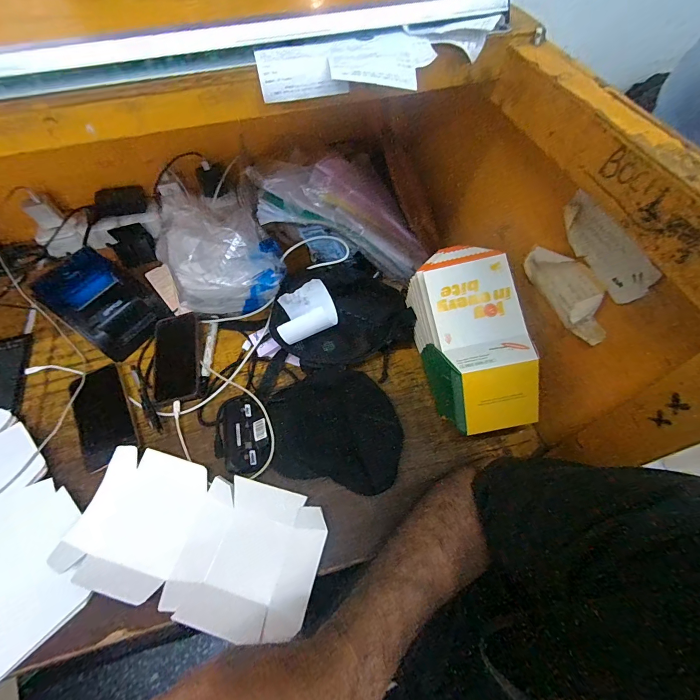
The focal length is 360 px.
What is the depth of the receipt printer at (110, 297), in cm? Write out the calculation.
Edge pixels: (56, 264), (148, 339)
Actual size parallel to the image plane ≈ 20.8 cm
Size in pixels = √((148 - 56)² + (339 - 264)²) = 119 px
Distance from the camera = focal length × actual size / size in pixels = 360 × 20.8 / 119 = 62.9 cm
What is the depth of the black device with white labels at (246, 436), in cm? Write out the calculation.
Edge pixels: (242, 396), (242, 476)
Actual size parallel to the image plane ≈ 12.0 cm
Size in pixels = 476 - 396 = 80 px
Distance from the camera = focal length × actual size / size in pixels = 360 × 12.0 / 80 = 54.0 cm
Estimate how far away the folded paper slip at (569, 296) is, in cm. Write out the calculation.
Edge pixels: (536, 246), (605, 337)
Actual size parallel to the image plane ≈ 13.0 cm
Size in pixels = √((605 - 536)² + (337 - 246)²) = 114 px
Distance from the camera = focal length × actual size / size in pixels = 360 × 13.0 / 114 = 41.1 cm
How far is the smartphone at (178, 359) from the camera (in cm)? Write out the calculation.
Edge pixels: (182, 314), (182, 401)
Actual size parallel to the image plane ≈ 14.8 cm
Size in pixels = 401 - 314 = 87 px
Distance from the camera = focal length × actual size / size in pixels = 360 × 14.8 / 87 = 61.2 cm
